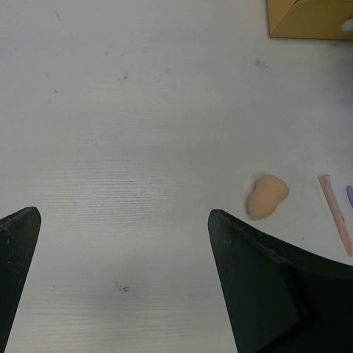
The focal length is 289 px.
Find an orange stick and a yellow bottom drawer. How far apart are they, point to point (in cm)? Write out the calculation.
Orange stick: pixel (336, 213), depth ~ 36.6 cm
Yellow bottom drawer: pixel (314, 22), depth ~ 37.0 cm
Gap across the image ~ 25.0 cm
Depth gap = 37.0 - 36.6 = 0.4 cm
Distance = sqrt(gap across the image**2 + depth gap**2) = sqrt(25.0**2 + 0.4**2) = 25.0 cm
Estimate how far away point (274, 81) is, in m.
0.396
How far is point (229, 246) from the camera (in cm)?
12.0
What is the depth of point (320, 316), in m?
0.061
